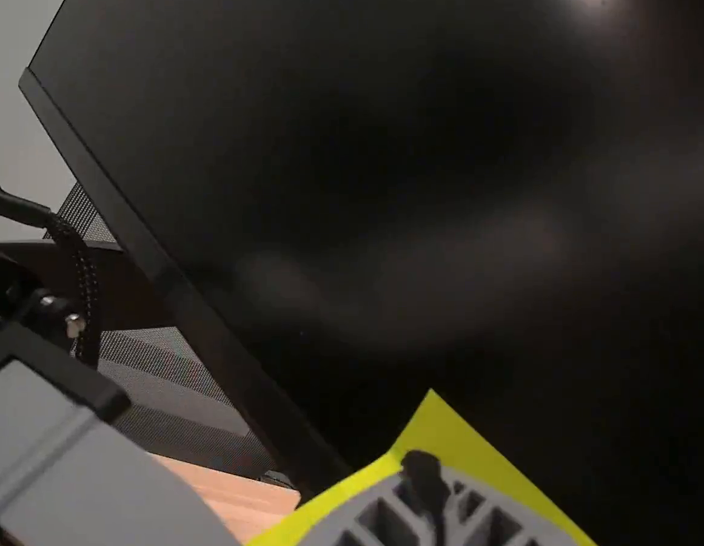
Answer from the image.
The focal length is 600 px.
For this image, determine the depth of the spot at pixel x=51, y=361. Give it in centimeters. 11.6 centimeters
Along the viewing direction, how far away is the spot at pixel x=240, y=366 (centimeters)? 17.1 centimeters
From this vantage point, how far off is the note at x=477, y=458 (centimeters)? 11.6 centimeters
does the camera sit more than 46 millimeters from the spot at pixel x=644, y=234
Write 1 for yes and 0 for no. 1
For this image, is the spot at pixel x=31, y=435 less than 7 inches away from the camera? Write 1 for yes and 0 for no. 1
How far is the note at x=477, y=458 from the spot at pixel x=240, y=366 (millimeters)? 80 millimeters
